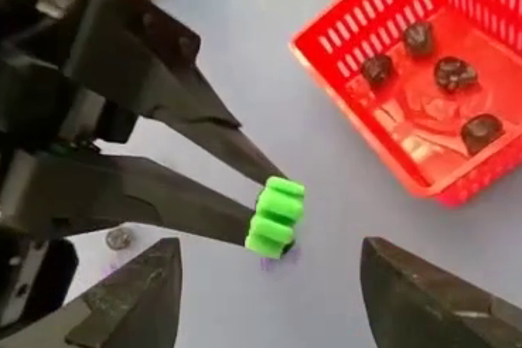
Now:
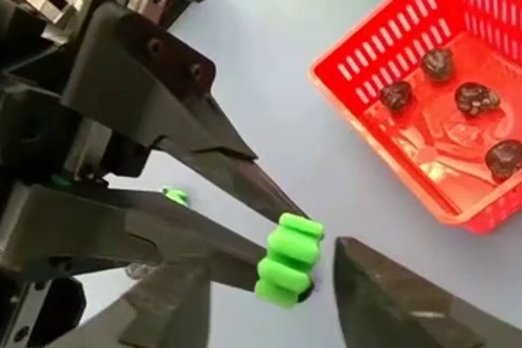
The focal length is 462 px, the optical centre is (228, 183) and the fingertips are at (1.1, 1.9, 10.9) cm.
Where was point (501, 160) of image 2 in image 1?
[475, 134]
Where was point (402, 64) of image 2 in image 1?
[384, 37]
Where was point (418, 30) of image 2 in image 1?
[400, 3]
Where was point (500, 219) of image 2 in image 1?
[471, 192]
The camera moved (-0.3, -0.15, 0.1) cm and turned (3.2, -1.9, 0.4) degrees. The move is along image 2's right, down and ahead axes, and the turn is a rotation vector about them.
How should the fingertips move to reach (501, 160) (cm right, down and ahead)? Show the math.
Same point in image 1: (475, 134)
Lens distortion: small
Corrected for the turn = (475, 134) rotated by (-3.2, 1.9, -0.4) degrees = (494, 158)
Shift in x = 494 - 501 = -7 px, too small to triangulate
Depth by eye ~ 25.0 cm
Right of the camera = (x - centre x) * depth / focal length = (501 - 228) * 25.0 / 462 = 14.8 cm
Down from the camera = (y - centre y) * depth / focal length = (160 - 183) * 25.0 / 462 = -1.2 cm
Offset = (right, down, depth) - fingertips = (14.8, -1.2, 25.0) - (1.1, 1.9, 10.9) = (13.7, -3.1, 14.1) cm
Between the fingers? no
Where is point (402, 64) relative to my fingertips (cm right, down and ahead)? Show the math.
Same point in image 1: (384, 37)
Lens distortion: small
Corrected for the turn = (384, 37) rotated by (-3.2, 1.9, -0.4) degrees = (398, 62)
Shift in x = 398 - 402 = -4 px, too small to triangulate
Depth by eye ~ 32.1 cm
Right of the camera ~ 12.2 cm
Down from the camera ~ -8.4 cm
Offset = (right, down, depth) - fingertips = (12.2, -8.4, 32.1) - (1.1, 1.9, 10.9) = (11.1, -10.3, 21.2) cm
Between the fingers? no
